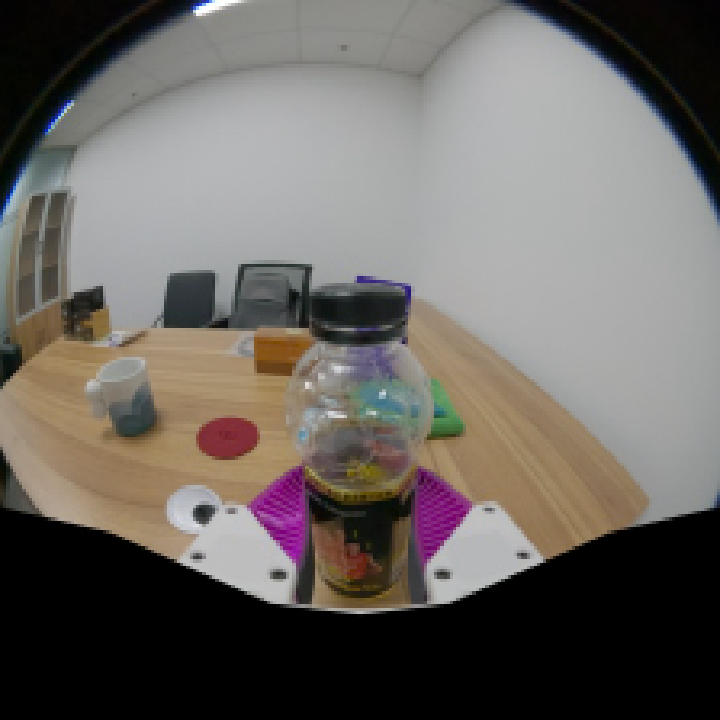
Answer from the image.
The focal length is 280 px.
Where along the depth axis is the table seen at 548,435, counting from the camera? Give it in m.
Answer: It's about 0.413 metres away.
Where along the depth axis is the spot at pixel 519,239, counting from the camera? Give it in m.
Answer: It's about 0.716 metres away.
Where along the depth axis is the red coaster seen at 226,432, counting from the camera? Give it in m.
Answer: It's about 0.354 metres away.
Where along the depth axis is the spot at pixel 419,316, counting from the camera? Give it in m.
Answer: It's about 1.159 metres away.
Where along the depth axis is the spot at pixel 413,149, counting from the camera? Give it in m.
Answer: It's about 1.548 metres away.
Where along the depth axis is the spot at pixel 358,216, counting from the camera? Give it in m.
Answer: It's about 1.686 metres away.
